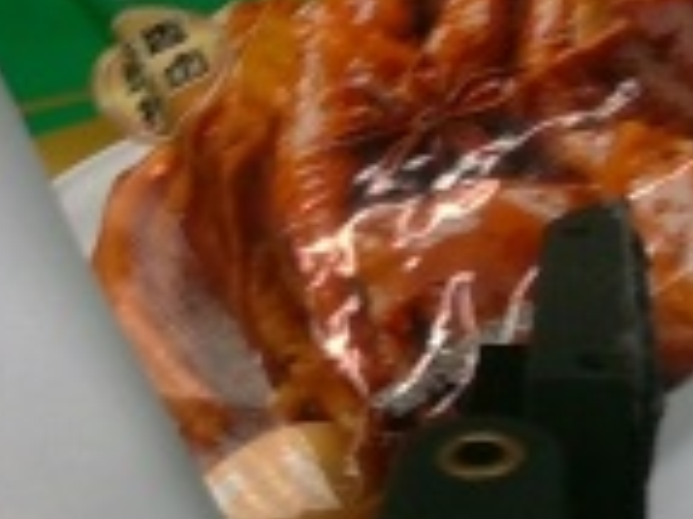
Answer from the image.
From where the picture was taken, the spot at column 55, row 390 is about 17.2 cm away.
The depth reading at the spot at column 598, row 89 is 16.9 cm.
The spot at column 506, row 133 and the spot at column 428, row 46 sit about 2.4 cm from each other.
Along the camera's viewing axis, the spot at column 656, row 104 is 16.6 cm out.
